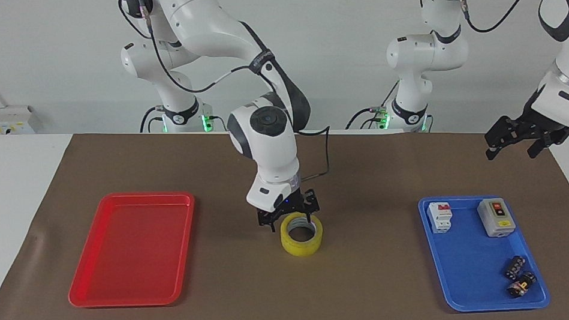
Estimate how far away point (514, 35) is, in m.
1.669
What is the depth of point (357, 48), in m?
1.687
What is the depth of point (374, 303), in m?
0.905
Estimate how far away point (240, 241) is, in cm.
100.0
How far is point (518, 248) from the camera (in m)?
0.989
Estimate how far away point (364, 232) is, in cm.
102.6
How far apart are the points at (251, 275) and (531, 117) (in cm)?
69.2
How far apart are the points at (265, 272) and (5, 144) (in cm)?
96.4
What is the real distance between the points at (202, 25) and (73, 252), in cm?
67.2
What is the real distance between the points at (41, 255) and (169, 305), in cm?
38.5
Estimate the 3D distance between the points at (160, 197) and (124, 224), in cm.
12.0
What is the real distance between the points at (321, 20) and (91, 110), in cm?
124.9
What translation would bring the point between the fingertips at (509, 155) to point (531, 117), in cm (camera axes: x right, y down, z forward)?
-2.7, -5.1, -11.3
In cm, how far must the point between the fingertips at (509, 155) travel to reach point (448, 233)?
31.9
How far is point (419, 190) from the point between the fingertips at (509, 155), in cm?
36.7
